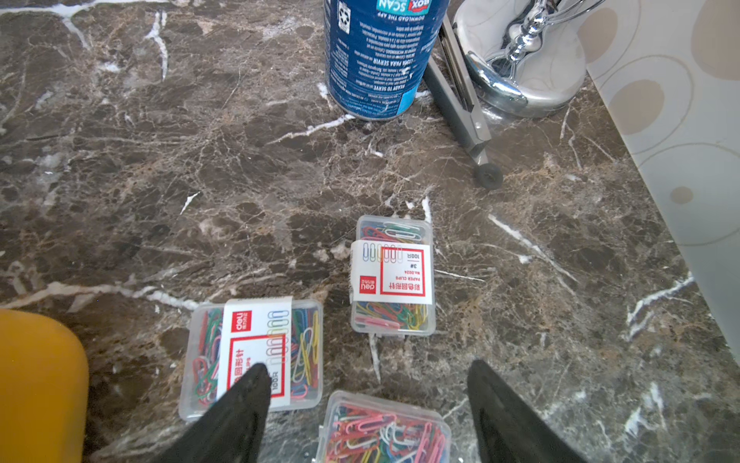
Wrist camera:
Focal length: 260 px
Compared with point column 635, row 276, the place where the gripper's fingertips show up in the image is lower.
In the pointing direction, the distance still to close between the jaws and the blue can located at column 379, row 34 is 129 mm.
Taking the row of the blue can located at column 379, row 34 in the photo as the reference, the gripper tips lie below it.
